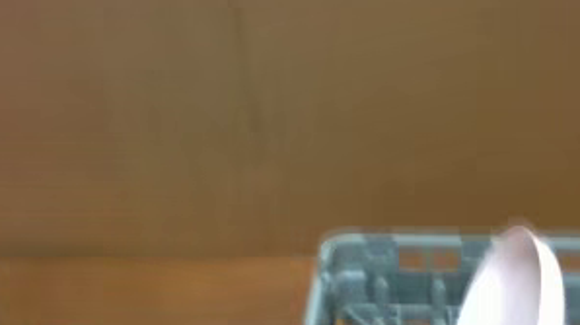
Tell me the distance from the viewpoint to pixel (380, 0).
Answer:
Approximately 60.1 cm.
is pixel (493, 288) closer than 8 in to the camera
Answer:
no
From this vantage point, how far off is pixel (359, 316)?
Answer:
62.4 cm or so.
